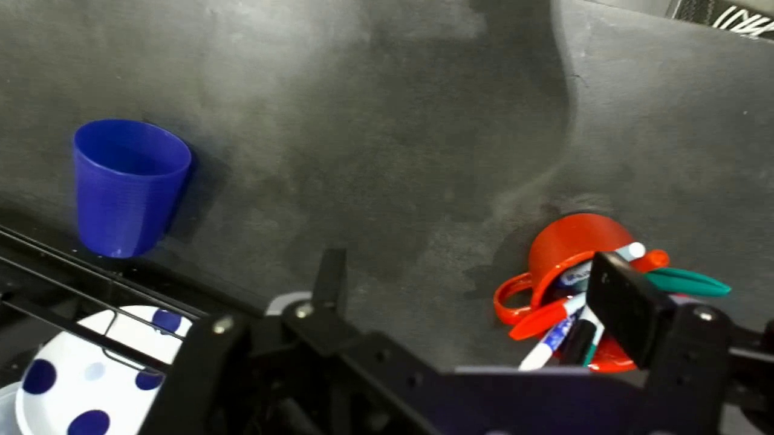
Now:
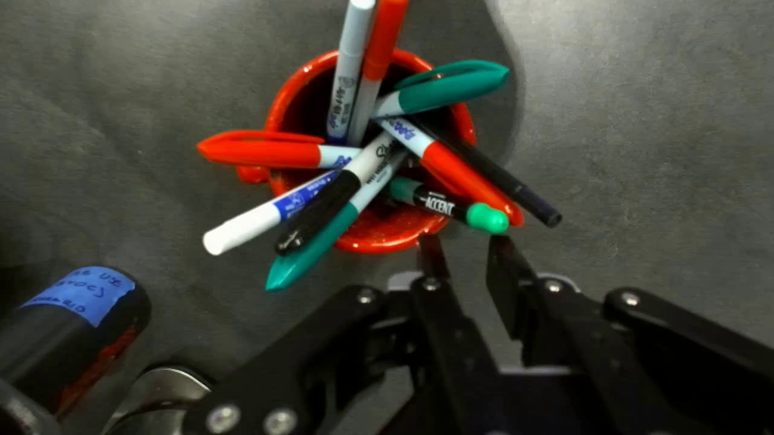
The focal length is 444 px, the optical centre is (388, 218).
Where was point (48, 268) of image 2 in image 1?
hidden
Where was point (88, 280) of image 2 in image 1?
hidden
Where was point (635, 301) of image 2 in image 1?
on the gripper
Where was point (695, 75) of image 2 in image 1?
out of view
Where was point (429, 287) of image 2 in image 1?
on the gripper
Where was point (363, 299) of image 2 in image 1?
on the gripper
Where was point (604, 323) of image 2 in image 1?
on the gripper
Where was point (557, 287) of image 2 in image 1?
on the gripper
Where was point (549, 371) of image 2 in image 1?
on the gripper
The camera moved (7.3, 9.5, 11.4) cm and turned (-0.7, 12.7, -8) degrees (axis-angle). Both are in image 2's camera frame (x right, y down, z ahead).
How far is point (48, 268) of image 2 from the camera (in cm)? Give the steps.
Match in image 1: hidden, so can't triangulate
Estimated depth: about 31.0 cm
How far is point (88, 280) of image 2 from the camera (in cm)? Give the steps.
Match in image 1: hidden, so can't triangulate
Estimated depth: about 28.5 cm
